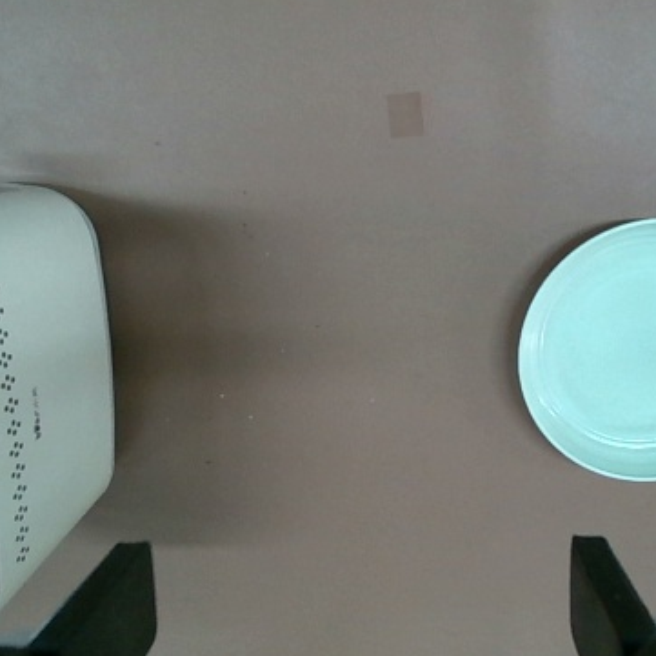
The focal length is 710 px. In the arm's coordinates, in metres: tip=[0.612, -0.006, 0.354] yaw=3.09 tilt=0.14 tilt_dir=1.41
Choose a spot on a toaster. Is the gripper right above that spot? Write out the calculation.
Toaster: at (8, 391)
Where the gripper would land: (403, 263)
Gap right in the picture ≈ -0.213 m
Gap up in the picture ≈ -0.038 m
Picture right, in the arm's axes = (cos(yaw), sin(yaw)) = (cos(3.09), sin(3.09)) = (-0.999, 0.052)
Picture up, in the arm's axes = (-sin(yaw), cos(yaw)) = (-0.052, -0.999)
Move = gap right · picture right + gap up · picture up = -0.213 · (-0.999, 0.052) + (-0.038) · (-0.052, -0.999) = (0.215, 0.027) m
New position = tip + move = (0.612, -0.006) + (0.215, 0.027) = (0.827, 0.021) m
Length of the move = √(0.215² + 0.027²) = 0.217 m
Lined up (within 0.02 m)? 0.217 ≥ 0.02, so no
